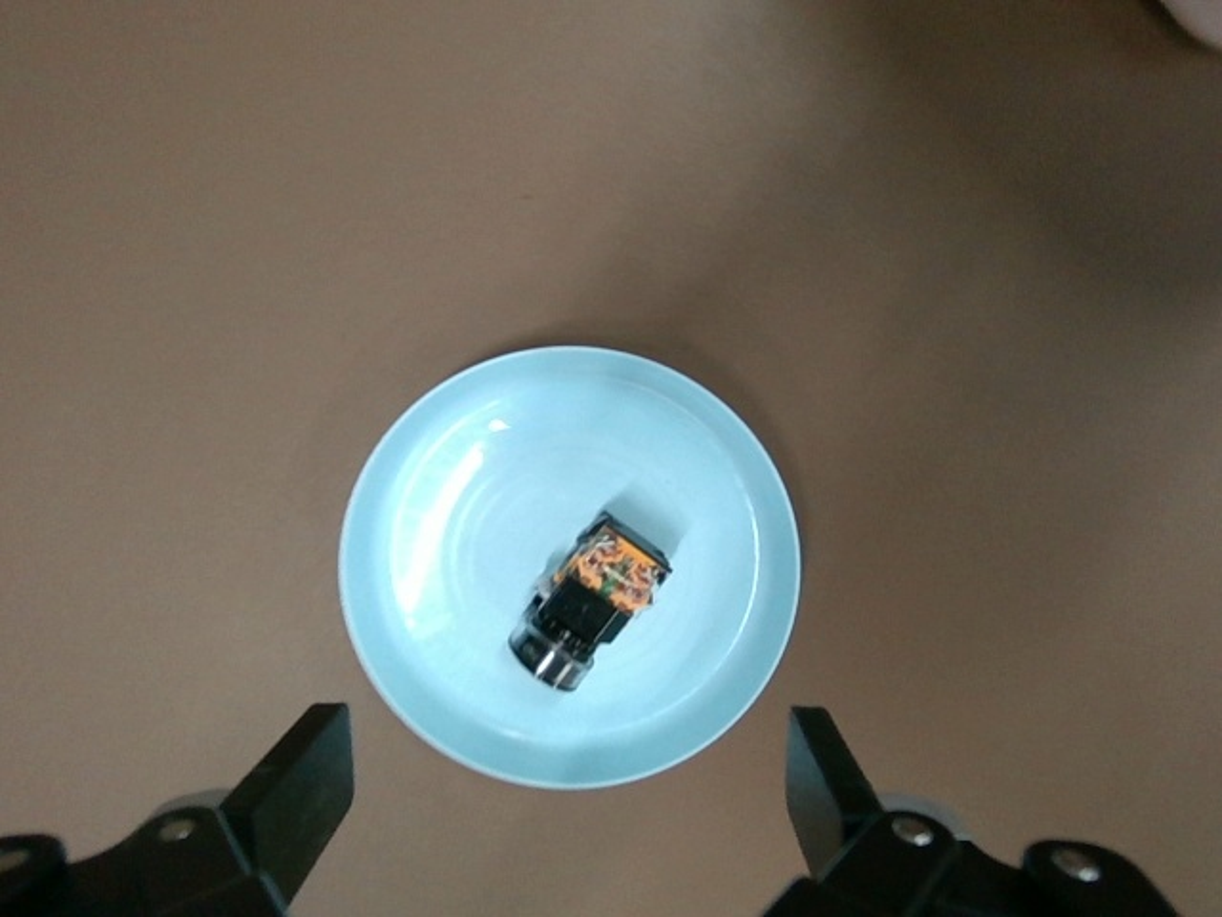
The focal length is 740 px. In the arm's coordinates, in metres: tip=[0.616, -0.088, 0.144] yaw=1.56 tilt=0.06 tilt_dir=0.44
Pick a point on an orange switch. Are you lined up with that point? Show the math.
Orange switch: pixel (590, 604)
Going straight down, the gripper lands at: (582, 585)
Offset right in the picture ≈ 0.003 m
Offset up in the picture ≈ -0.008 m
Picture right, in the arm's axes = (cos(yaw), sin(yaw)) = (cos(1.56), sin(1.56)) = (0.011, 1.000)
Picture up, in the arm's axes = (-sin(yaw), cos(yaw)) = (-1.000, 0.011)
Move = offset right × picture right + offset up × picture up = 0.003 × (0.011, 1.000) + (-0.008) × (-1.000, 0.011) = (0.008, 0.003) m
New position = tip + move = (0.616, -0.088) + (0.008, 0.003) = (0.624, -0.085) m
Length of the move = √(0.008² + 0.003²) = 0.009 m
Lined up (within 0.02 m)? 0.009 < 0.02, so yes
